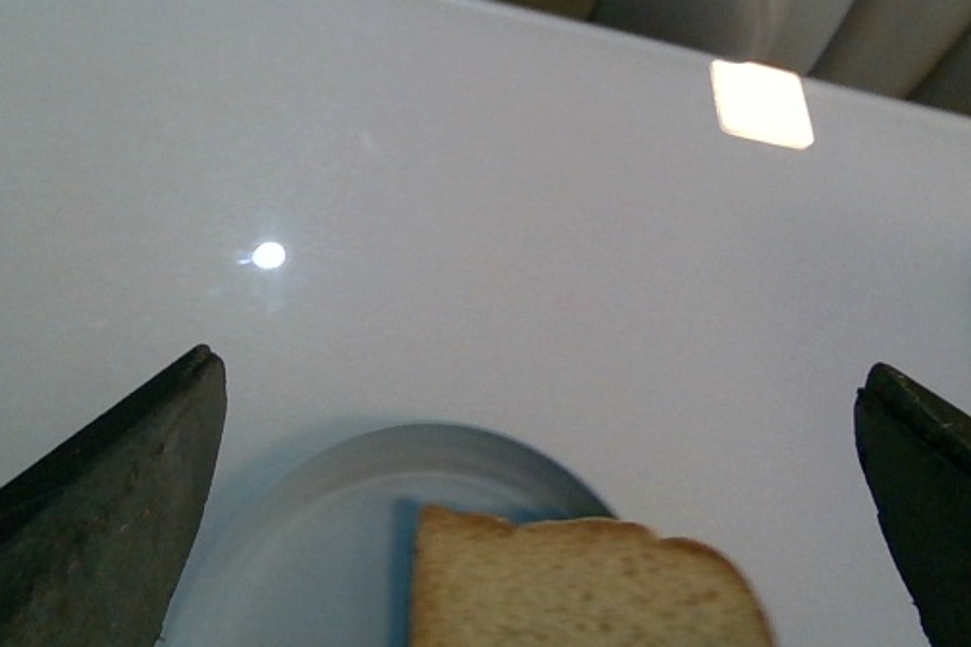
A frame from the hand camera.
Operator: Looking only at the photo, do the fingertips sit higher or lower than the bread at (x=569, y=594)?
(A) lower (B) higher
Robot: B
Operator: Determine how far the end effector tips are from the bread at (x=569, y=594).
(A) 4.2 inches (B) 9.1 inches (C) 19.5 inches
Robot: B
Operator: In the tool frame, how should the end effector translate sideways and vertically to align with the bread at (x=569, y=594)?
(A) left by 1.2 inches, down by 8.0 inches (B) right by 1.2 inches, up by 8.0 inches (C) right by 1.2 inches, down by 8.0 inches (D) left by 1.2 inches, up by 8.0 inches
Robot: C
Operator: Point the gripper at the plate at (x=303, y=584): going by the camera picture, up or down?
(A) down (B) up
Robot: A
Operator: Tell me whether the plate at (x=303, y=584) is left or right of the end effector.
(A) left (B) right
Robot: A
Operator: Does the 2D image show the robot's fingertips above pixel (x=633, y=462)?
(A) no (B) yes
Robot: B
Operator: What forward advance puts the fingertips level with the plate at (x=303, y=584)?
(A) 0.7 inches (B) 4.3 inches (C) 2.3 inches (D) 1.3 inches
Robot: B
